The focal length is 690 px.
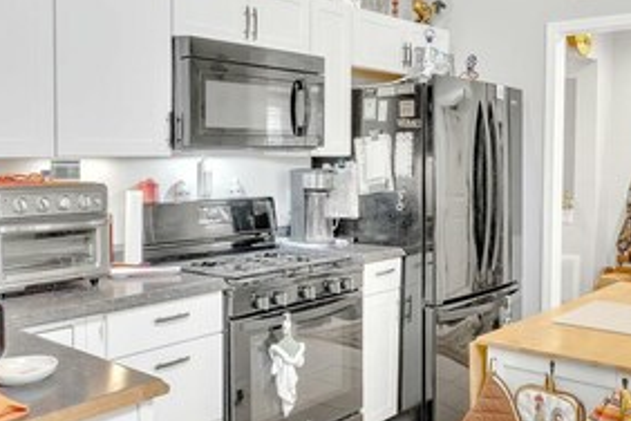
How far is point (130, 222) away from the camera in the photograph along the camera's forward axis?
2819mm

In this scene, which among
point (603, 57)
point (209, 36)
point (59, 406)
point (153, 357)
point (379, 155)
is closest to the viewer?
point (59, 406)

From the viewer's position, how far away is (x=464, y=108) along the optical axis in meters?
3.34

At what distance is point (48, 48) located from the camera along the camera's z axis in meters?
2.38

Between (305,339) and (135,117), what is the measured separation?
1.10 metres

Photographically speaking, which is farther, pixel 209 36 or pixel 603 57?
pixel 603 57

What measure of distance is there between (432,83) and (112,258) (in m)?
1.63

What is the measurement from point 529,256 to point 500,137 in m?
0.77

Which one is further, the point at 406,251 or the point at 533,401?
the point at 406,251

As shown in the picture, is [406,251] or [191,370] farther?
[406,251]

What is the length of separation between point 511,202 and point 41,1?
8.29 feet

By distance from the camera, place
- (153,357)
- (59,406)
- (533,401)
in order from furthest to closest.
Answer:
1. (153,357)
2. (533,401)
3. (59,406)

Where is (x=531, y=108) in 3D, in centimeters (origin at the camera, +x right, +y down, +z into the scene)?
(124, -59, 381)

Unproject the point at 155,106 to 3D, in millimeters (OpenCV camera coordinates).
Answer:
(-621, -416, 2710)

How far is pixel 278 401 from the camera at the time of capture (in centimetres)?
279

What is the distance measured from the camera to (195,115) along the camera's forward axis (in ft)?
9.08

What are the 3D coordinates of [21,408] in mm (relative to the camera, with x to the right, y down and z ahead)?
(-477, 317, 1210)

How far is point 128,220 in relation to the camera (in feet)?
9.26

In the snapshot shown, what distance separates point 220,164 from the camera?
10.9 ft

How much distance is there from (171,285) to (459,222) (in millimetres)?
1564

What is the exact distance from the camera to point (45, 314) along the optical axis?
7.02 feet

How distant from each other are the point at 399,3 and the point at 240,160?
5.05 feet

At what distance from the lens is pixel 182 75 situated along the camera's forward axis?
2739 mm
